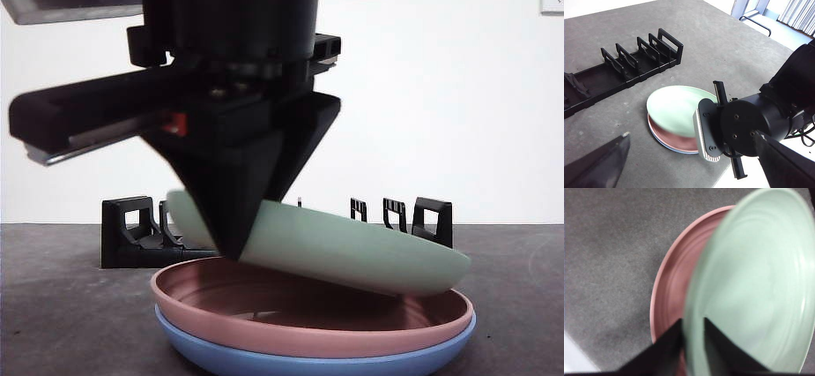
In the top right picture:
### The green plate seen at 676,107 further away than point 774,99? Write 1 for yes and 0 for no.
1

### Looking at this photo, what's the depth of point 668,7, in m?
Approximately 0.939m

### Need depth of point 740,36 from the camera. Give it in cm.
Approximately 88.3cm

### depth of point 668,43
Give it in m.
Approximately 0.707m

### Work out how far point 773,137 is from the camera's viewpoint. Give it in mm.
Approximately 176mm

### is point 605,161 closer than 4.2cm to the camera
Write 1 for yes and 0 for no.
0

